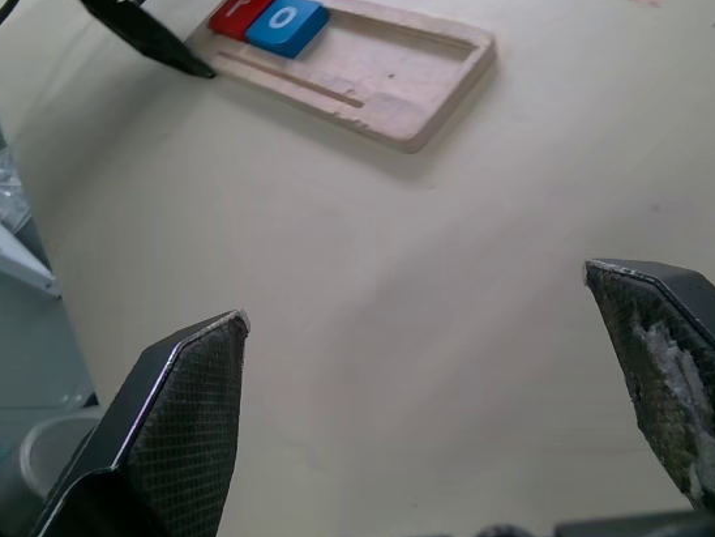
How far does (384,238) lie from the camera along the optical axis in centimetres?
17.8

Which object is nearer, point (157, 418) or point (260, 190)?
point (157, 418)

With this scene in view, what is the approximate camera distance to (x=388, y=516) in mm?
134

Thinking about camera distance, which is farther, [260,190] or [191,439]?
[260,190]

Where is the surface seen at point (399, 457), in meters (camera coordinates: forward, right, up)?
(0.141, 0.012, -0.053)

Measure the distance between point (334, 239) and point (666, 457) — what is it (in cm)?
12.9

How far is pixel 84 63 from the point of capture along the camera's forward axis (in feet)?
1.051

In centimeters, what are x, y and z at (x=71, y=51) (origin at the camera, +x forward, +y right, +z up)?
(33.5, -18.5, 14.0)

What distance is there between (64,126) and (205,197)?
134 millimetres

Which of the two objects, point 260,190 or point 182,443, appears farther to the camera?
point 260,190

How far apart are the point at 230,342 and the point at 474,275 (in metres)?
0.089

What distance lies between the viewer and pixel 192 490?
0.230 ft

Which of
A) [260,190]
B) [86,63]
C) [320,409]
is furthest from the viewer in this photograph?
[86,63]

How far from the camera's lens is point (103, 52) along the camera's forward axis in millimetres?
317

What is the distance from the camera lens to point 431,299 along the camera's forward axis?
6.35 inches

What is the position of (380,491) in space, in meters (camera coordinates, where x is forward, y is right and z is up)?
(0.138, 0.006, -0.061)

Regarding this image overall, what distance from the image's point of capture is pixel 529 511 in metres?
0.119

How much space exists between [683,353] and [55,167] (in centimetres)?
29.4

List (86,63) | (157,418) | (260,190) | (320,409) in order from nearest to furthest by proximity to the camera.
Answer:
(157,418) < (320,409) < (260,190) < (86,63)

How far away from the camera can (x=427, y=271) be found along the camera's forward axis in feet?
0.546

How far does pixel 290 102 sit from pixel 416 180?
0.263 feet

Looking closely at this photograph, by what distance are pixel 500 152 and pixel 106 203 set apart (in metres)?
0.176

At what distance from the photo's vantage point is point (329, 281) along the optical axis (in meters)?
0.178
